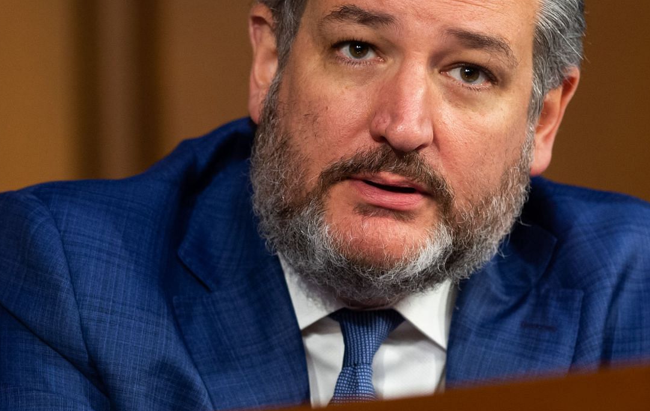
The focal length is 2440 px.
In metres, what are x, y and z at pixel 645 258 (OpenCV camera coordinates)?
(0.44, 0.07, 3.37)

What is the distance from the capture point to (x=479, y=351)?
307 centimetres

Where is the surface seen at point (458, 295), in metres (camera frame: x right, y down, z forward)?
(0.18, 0.12, 3.31)

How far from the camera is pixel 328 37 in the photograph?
3077mm

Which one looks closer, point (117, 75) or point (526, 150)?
point (526, 150)

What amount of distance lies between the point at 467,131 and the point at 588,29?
2737 millimetres

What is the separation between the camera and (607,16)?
574cm

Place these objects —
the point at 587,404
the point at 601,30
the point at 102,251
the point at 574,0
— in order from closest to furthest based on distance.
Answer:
the point at 587,404
the point at 102,251
the point at 574,0
the point at 601,30

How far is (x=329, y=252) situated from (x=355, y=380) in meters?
0.18

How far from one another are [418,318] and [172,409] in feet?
1.76

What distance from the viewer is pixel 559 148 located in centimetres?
577

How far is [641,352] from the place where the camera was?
3.16 meters

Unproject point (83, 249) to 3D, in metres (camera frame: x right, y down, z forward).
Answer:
(-0.29, 0.05, 2.90)

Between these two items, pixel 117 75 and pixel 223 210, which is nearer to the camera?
pixel 223 210

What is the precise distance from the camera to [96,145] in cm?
593

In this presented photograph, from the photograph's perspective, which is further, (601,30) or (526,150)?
(601,30)

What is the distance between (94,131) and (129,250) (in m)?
3.00

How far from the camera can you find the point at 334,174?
9.79 ft

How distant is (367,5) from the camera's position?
118 inches

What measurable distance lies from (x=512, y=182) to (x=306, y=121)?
35cm

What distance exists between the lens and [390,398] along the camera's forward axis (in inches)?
46.6

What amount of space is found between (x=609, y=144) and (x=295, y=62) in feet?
8.86

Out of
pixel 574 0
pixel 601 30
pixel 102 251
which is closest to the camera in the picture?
pixel 102 251
